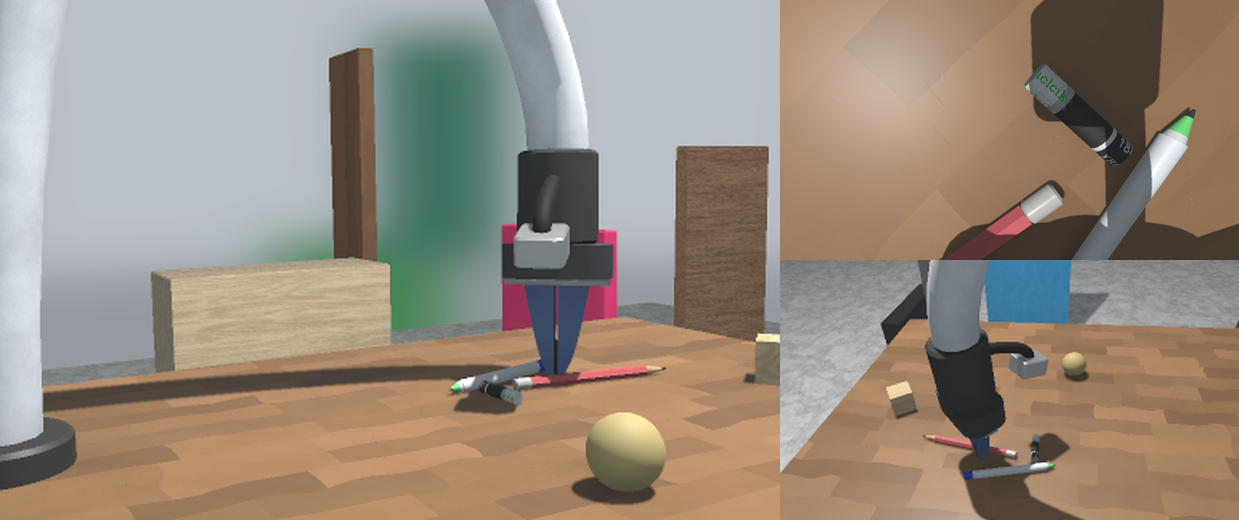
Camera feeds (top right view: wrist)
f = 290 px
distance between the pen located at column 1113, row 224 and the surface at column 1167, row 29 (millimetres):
73
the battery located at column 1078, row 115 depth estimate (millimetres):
102
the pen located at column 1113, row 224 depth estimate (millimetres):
112
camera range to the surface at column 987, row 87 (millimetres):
107
